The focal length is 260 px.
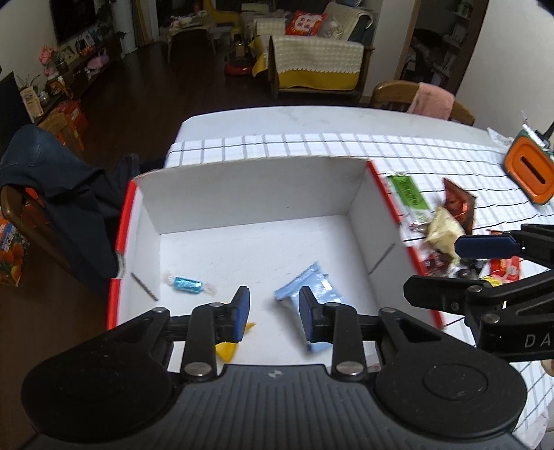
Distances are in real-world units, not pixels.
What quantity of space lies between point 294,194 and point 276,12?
382.5 centimetres

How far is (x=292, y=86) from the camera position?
1811mm

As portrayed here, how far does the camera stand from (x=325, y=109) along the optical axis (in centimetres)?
55.8

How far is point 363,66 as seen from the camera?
172.3cm

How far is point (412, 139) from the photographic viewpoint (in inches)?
20.51

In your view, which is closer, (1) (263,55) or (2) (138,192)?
(2) (138,192)

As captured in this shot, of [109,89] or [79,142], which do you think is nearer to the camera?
[79,142]

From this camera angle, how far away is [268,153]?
448 millimetres

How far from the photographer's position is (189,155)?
43.7 cm

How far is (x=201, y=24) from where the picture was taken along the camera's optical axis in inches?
92.20

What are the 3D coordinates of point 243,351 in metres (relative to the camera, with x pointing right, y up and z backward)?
(-0.033, -0.132, -0.264)

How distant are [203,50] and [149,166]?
297.4cm

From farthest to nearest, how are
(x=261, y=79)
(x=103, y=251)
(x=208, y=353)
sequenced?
(x=261, y=79)
(x=103, y=251)
(x=208, y=353)

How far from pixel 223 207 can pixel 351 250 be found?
179 millimetres

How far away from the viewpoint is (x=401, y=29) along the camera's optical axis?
1.478 metres

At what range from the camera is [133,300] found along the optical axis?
0.711 ft

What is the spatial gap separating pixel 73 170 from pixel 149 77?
247.3 centimetres

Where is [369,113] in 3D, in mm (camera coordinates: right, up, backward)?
(237, 295, -568)

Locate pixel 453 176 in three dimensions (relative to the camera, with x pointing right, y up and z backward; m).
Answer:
(0.396, 0.122, -0.462)

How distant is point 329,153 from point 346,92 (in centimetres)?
182.3

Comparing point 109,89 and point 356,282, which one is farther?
point 109,89

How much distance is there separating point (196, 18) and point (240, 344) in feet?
12.426

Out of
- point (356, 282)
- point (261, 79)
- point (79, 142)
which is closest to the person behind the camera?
point (356, 282)
